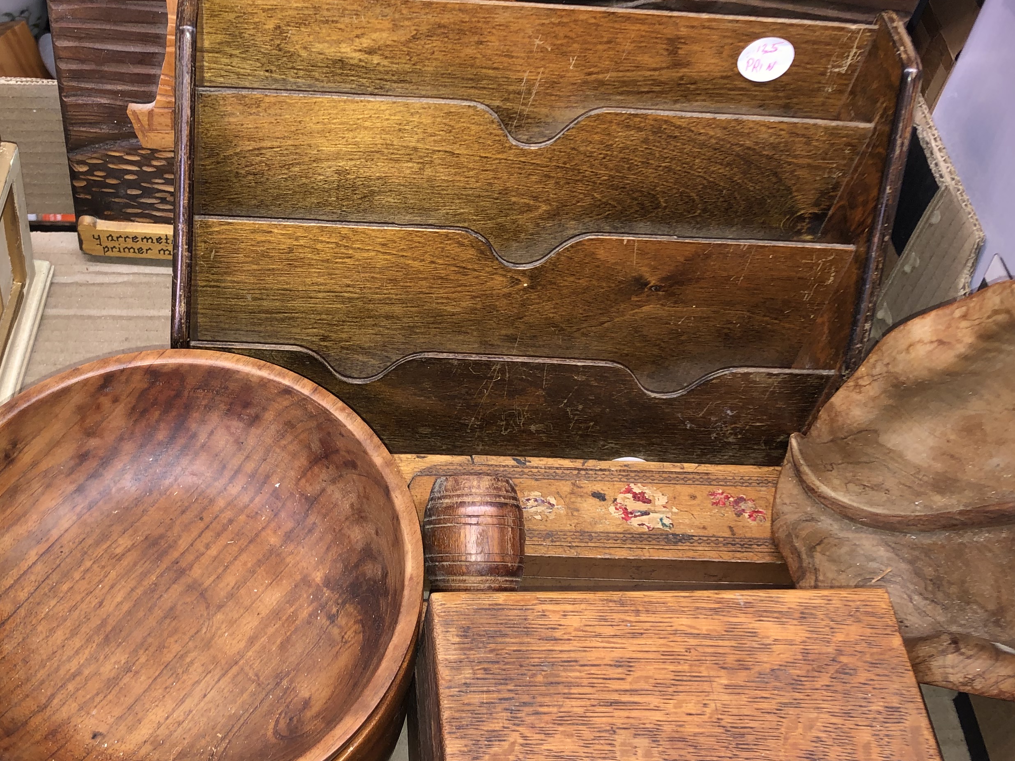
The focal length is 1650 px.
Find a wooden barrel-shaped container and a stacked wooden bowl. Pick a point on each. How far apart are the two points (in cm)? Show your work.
Wooden barrel-shaped container: at (472, 534), depth ≈ 68.0 cm
Stacked wooden bowl: at (155, 609), depth ≈ 68.2 cm
Gap across the image ≈ 13.5 cm
Depth gap = 68.2 - 68.0 = 0.2 cm
Straight-line distance = √(gap across the image² + depth gap²) = √(13.5² + 0.2²) = 13.5 cm
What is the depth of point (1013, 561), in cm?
66.8
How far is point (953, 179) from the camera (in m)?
0.766
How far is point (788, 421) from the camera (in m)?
0.755
